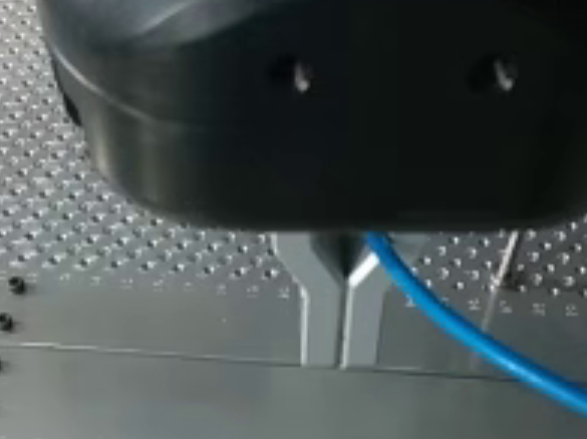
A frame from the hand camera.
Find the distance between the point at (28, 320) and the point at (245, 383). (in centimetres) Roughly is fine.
14 cm

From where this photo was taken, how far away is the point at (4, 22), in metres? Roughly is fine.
0.77 m

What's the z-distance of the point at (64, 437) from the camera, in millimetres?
492 mm

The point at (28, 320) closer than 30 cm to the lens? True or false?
false

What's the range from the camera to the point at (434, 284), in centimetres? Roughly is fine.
59 cm

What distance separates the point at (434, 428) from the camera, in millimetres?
507 mm

